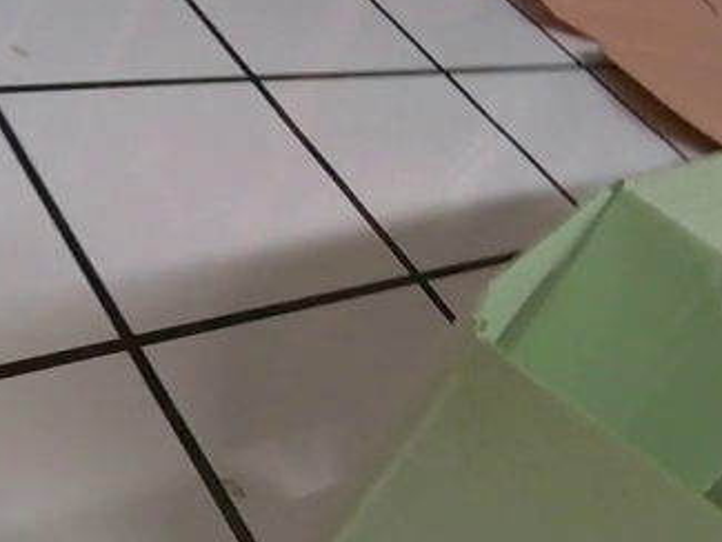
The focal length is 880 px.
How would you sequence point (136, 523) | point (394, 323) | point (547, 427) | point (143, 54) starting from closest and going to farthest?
point (547, 427) → point (136, 523) → point (394, 323) → point (143, 54)

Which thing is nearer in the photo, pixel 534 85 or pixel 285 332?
pixel 285 332

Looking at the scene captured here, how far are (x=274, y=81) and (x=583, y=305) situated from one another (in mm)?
208

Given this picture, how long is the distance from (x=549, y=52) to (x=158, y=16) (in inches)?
8.08

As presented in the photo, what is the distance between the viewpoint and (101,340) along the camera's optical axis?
20.2 centimetres

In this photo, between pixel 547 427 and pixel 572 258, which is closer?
pixel 547 427

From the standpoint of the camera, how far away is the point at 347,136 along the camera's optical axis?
1.033 ft

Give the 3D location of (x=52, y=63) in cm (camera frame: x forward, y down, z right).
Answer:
(27.4, -6.7, -9.8)

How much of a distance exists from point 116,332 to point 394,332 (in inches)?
3.18

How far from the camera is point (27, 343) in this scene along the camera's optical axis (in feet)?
0.631

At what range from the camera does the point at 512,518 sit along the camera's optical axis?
11.0 cm

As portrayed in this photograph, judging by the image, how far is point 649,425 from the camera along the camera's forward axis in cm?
13.9

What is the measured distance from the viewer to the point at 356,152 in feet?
1.018

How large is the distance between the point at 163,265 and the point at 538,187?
167 mm

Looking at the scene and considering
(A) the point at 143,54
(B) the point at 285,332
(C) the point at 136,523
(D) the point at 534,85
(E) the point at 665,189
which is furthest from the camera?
(D) the point at 534,85

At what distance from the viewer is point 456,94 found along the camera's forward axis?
375 millimetres

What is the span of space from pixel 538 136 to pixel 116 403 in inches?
9.39

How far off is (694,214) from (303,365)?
116 mm

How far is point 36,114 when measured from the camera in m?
0.252

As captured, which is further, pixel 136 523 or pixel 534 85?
pixel 534 85

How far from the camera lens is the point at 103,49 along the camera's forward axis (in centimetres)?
29.1

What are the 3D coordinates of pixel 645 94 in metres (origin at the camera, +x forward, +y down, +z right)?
(0.458, -0.085, 0.136)

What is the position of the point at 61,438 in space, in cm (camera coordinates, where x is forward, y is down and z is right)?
(17.9, 3.6, -6.4)
